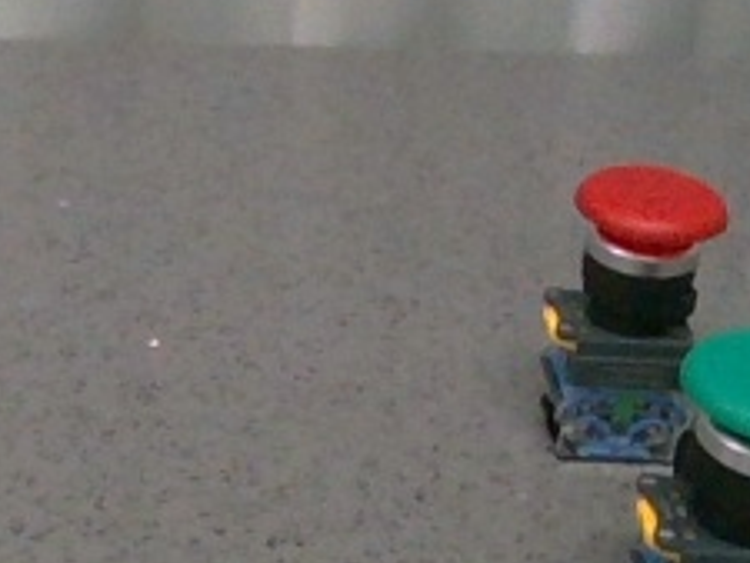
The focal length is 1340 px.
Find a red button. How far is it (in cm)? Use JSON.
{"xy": [648, 208], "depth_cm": 34.0}
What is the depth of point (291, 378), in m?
0.398
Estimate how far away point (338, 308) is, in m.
0.434
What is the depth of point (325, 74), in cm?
62.4
